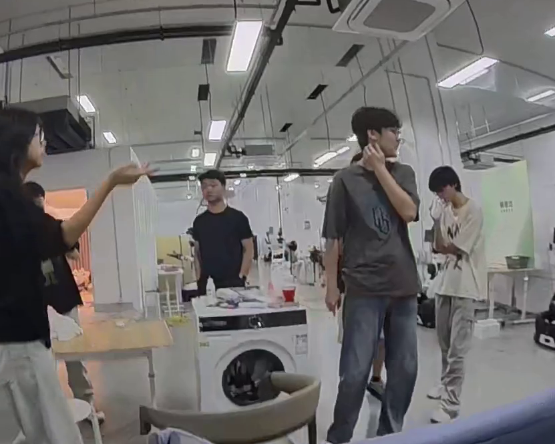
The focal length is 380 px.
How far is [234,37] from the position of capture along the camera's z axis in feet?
12.853

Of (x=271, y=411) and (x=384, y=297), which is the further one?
(x=384, y=297)

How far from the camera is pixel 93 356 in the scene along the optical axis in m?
1.585

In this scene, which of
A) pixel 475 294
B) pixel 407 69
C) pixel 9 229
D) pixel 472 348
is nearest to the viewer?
pixel 9 229

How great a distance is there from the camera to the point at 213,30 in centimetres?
422.7

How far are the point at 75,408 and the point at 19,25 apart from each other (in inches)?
248.44

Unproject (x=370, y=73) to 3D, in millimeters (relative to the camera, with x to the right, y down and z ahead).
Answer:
(1905, -2842, 7017)

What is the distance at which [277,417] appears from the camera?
1.011 metres

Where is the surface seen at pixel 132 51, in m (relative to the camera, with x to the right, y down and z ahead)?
(-2.635, -3.505, 6.728)

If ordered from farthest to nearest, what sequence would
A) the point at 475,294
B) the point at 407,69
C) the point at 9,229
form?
1. the point at 407,69
2. the point at 475,294
3. the point at 9,229

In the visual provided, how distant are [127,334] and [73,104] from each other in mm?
4712

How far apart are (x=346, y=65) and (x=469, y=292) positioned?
7626mm

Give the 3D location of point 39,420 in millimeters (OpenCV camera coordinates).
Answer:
(-746, 649, 931)

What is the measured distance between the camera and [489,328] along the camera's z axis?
4.067 metres

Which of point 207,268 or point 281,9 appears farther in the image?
point 281,9

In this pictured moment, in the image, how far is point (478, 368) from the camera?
10.384 ft

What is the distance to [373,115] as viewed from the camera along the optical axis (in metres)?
1.922

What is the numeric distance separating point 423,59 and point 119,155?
252.59 inches

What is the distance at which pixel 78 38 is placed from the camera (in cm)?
381.2

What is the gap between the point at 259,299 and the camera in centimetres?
210.2

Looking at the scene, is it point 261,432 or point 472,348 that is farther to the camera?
point 472,348

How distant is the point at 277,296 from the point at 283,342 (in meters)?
0.300

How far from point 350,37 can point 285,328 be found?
23.677ft
